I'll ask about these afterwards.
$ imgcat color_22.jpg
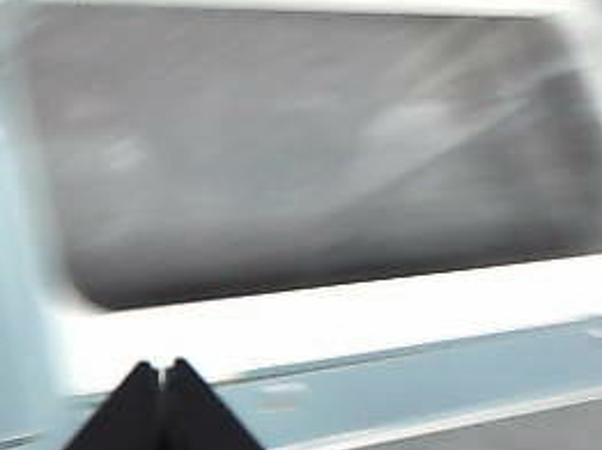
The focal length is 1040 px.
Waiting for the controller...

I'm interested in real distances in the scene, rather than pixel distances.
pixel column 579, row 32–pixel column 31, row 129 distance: 0.23 m
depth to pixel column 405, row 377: 0.29 m
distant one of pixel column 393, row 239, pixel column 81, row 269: pixel column 393, row 239
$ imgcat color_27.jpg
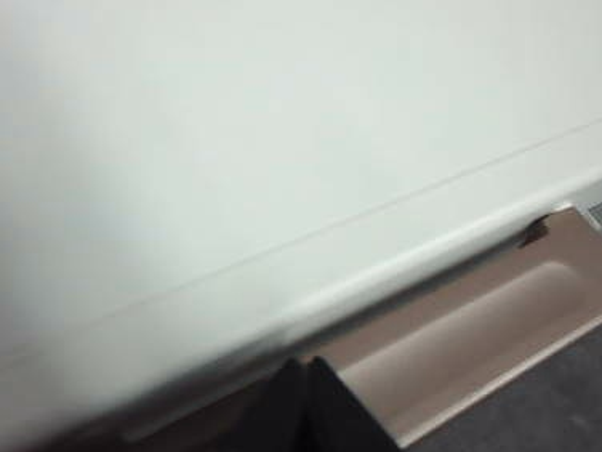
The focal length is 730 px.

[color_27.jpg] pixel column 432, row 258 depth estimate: 0.15 m
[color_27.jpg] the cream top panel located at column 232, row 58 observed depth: 0.16 m
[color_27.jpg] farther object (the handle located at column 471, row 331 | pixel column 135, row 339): the handle located at column 471, row 331
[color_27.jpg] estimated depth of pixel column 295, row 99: 0.15 m
